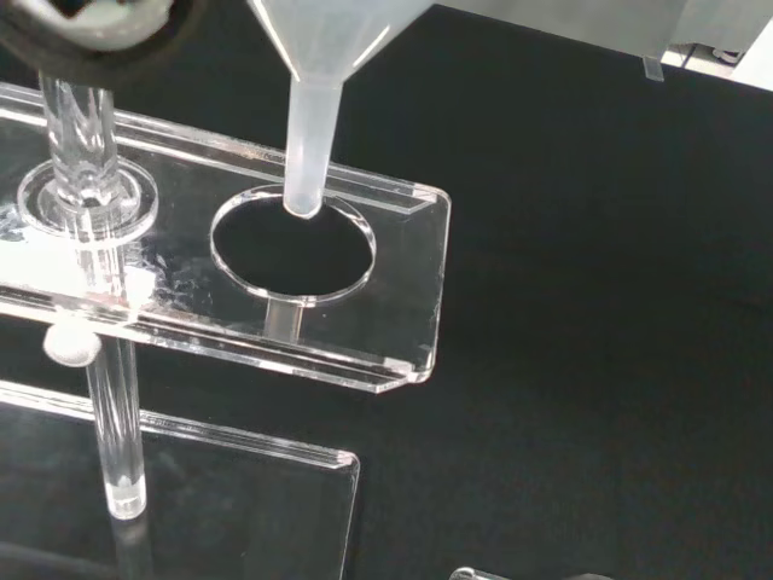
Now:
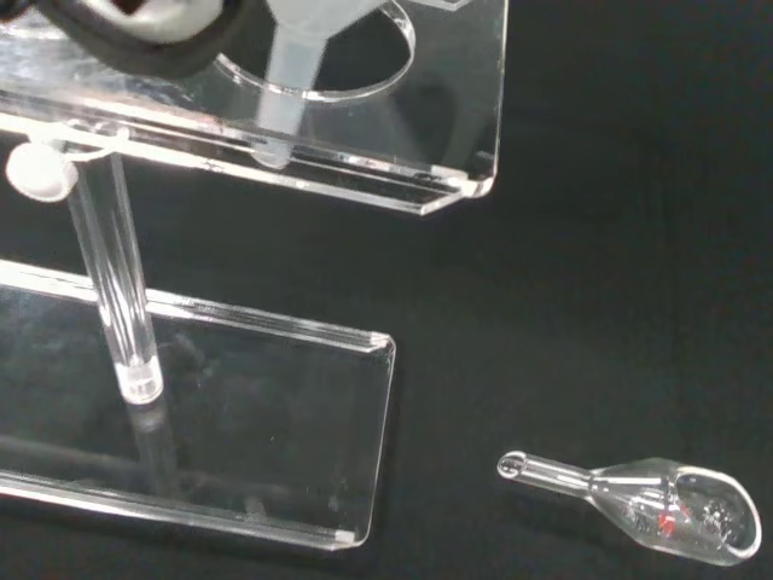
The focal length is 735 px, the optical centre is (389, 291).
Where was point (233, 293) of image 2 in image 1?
[213, 412]
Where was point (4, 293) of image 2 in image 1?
[5, 411]
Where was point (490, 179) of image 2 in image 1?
[429, 370]
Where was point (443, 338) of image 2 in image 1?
[403, 457]
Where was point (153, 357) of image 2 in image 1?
[141, 477]
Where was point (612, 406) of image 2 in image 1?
[554, 523]
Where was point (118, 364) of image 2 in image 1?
[108, 484]
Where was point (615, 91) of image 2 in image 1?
[562, 227]
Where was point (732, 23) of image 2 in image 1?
[668, 165]
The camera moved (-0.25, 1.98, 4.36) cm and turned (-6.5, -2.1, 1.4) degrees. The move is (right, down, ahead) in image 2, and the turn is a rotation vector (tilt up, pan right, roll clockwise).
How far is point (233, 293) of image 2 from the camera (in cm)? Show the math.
Match in image 1: (213, 412)
Lens distortion: small
With the camera's turn undone = (213, 412) rotated by (6.5, 2.1, -1.4) degrees = (245, 331)
Disparity in y = 331 - 293 = 38 px
Pixels from centre = 331 - 291 = 40 px
Depth = (focal length * move down - pixels from centre * move ahead) / disparity = (735 * 1.98 - 40 * 4.36) / 38 = (1455.3 - 174.4) / 38 = 1280.9 / 38 = 33.7 cm
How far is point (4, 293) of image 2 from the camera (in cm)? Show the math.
Match in image 1: (5, 411)
Lens distortion: small
With the camera's turn undone = (5, 411) rotated by (6.5, 2.1, -1.4) degrees = (45, 334)
Disparity in x = 45 - 4 = 41 px
Pixels from centre = 45 - 389 = -344 px
Depth = (focal length * move right - pixels from centre * move ahead) / disparity = (735 * (-0.25) - (-344) * 4.36) / 41 = (-183.75 - (-1499.84)) / 41 = 1316.09 / 41 = 32.1 cm
